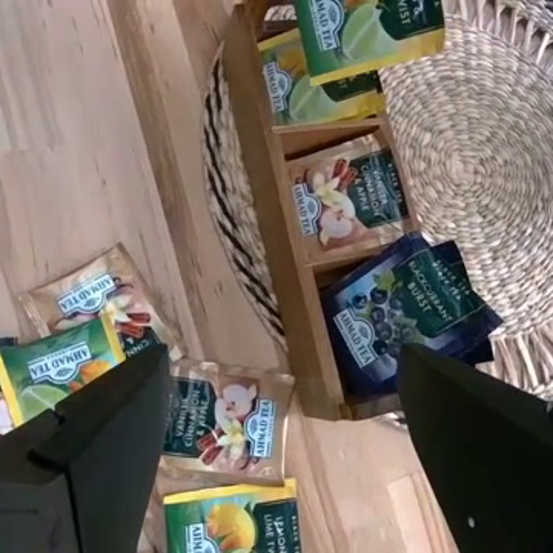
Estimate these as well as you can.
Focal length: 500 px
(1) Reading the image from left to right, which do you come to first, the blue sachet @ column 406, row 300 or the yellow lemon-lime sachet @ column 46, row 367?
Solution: the yellow lemon-lime sachet
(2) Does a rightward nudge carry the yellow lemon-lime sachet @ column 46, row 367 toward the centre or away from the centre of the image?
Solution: toward the centre
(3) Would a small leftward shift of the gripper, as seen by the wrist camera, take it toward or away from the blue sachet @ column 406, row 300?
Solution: away from
